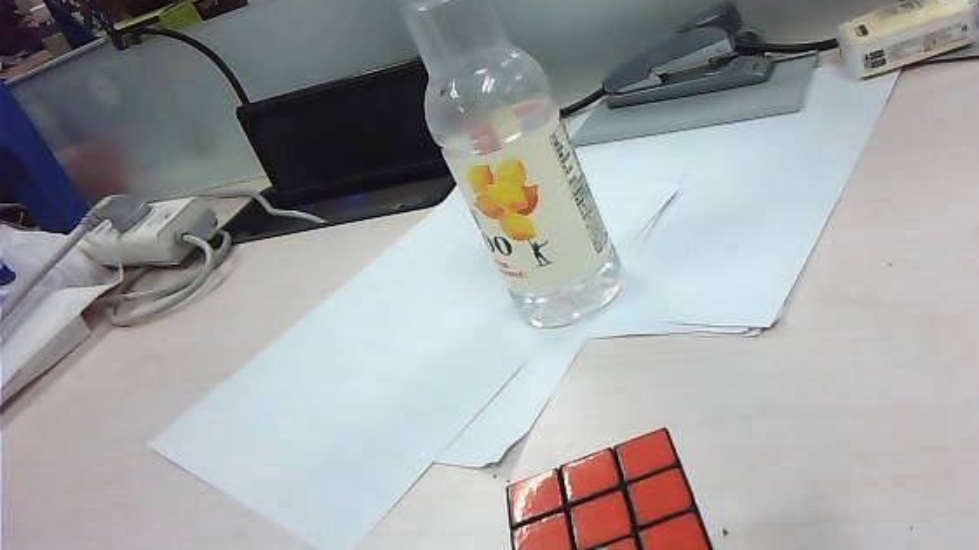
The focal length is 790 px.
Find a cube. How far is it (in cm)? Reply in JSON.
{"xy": [621, 502], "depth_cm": 23.7}
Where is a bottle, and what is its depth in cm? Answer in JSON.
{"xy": [493, 119], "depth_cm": 36.9}
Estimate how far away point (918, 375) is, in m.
0.315
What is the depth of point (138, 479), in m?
0.452
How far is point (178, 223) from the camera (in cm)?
69.1
